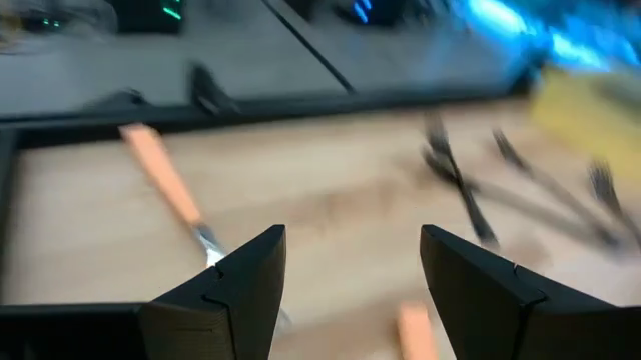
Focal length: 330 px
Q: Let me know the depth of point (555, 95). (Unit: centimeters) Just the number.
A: 45.0
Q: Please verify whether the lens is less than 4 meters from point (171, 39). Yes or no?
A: yes
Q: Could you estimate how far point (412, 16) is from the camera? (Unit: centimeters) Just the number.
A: 363.6
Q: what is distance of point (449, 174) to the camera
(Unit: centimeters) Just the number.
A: 33.0
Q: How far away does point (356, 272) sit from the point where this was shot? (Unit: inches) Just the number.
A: 8.9
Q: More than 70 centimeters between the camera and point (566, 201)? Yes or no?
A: no
